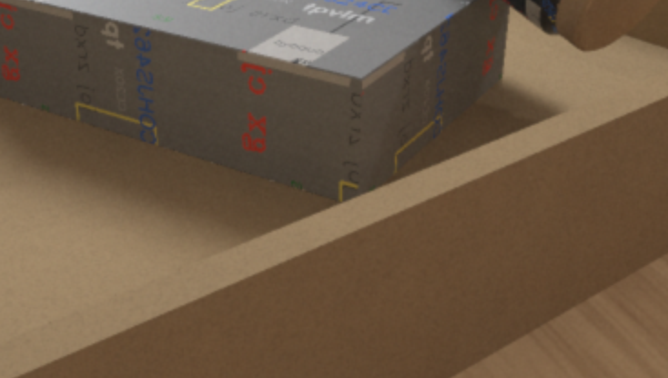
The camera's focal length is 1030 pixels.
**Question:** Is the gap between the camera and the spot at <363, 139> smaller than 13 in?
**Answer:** No.

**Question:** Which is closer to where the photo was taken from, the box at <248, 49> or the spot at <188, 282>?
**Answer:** The spot at <188, 282>.

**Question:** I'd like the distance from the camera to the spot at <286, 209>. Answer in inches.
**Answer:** 17.3 in.

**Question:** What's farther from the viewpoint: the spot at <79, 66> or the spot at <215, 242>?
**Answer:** The spot at <79, 66>.

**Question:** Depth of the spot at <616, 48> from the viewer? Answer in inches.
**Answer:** 24.3 in.

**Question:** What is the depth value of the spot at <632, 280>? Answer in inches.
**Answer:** 16.0 in.

